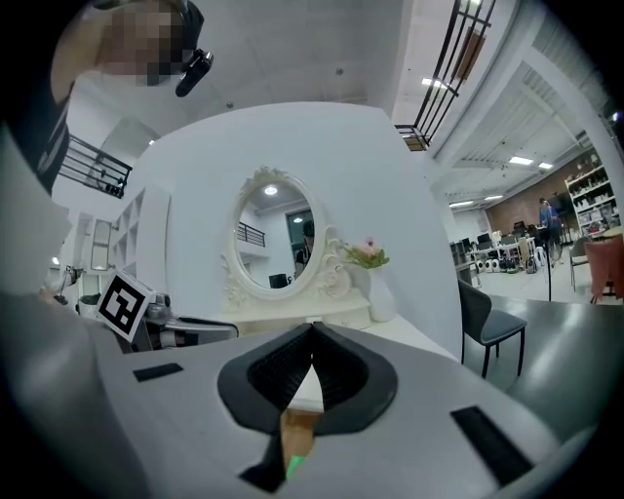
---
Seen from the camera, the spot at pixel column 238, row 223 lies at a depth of 776 millimeters.
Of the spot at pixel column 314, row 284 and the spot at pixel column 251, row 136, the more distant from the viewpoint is the spot at pixel column 251, row 136.
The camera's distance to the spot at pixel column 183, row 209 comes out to 873 millimeters.
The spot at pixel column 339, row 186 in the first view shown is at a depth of 693 millimeters.
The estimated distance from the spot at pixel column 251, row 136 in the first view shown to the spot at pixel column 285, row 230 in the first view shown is 786 millimeters.
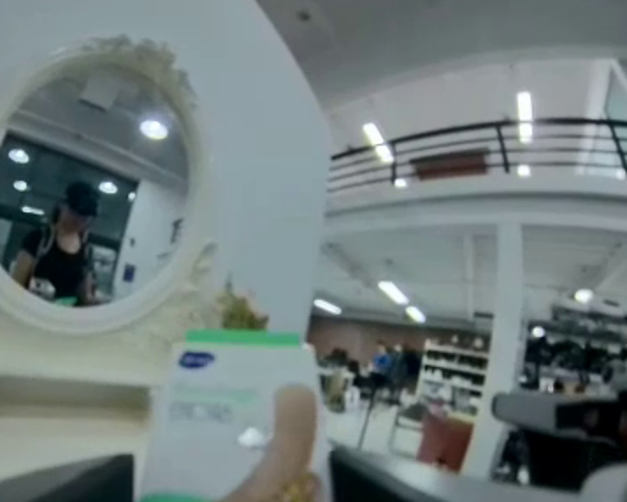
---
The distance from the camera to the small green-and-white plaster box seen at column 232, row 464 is 77 millimeters.
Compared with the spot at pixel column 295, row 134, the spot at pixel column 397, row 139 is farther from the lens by 2547 millimeters.
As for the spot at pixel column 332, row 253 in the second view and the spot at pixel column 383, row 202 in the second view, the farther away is the spot at pixel column 332, row 253 in the second view.
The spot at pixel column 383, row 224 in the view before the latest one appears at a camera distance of 638 millimeters.
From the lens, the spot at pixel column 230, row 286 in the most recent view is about 603 millimeters away.
